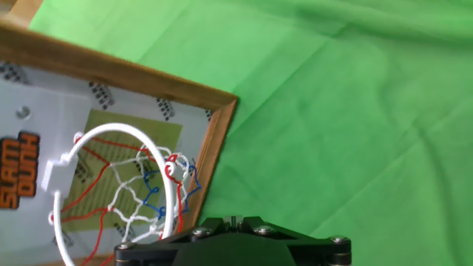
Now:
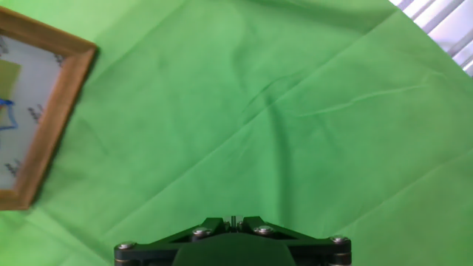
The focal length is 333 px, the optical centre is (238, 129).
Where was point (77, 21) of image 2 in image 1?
[215, 75]
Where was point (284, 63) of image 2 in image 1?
[433, 95]
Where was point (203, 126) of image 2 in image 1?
[352, 163]
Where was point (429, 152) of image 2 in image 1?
out of view
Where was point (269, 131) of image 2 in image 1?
[424, 162]
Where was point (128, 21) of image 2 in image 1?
[265, 70]
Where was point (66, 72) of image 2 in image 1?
[213, 125]
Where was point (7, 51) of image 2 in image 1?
[173, 114]
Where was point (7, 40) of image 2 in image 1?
[173, 104]
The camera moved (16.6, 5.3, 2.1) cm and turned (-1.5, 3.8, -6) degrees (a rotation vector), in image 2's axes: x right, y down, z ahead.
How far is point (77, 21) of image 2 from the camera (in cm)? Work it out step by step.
In image 1: (215, 75)
Lens distortion: small
Without the rotation = (215, 75) rotated by (1.5, -3.8, 6) degrees = (199, 62)
Parallax in x = 199 − 77 = 122 px
Pixels from centre = 199 − 238 = -39 px
Depth = (focal length × move right − pixels from centre × move ahead) / parallax = (333 × 16.6 − (-39) × 2.1) / 122 = (5527.8 − (-81.9)) / 122 = 5609.7 / 122 = 46.0 cm
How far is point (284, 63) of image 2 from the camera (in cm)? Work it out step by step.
In image 1: (433, 95)
Lens distortion: small
Without the rotation = (433, 95) rotated by (1.5, -3.8, 6) degrees = (408, 106)
Parallax in x = 408 − 284 = 124 px
Pixels from centre = 408 − 238 = 170 px
Depth = (focal length × move right − pixels from centre × move ahead) / parallax = (333 × 16.6 − 170 × 2.1) / 124 = (5527.8 − 357) / 124 = 5170.8 / 124 = 41.7 cm
